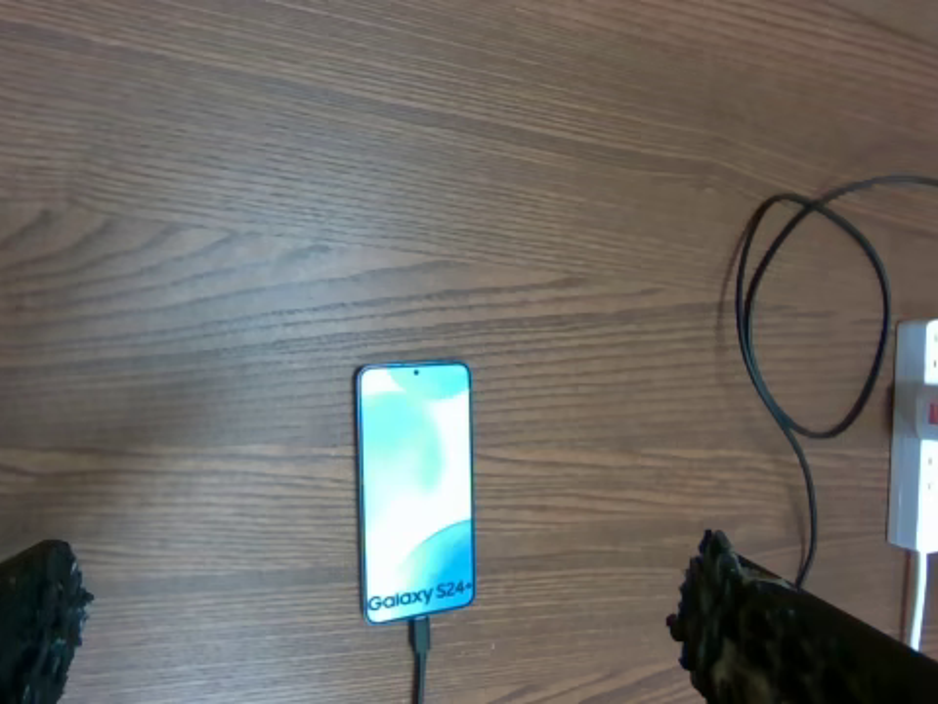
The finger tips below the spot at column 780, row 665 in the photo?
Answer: No
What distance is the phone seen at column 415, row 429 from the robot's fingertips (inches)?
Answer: Roughly 11.7 inches
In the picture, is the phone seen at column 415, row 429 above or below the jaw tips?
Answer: Above
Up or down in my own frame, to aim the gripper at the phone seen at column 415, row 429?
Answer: Down
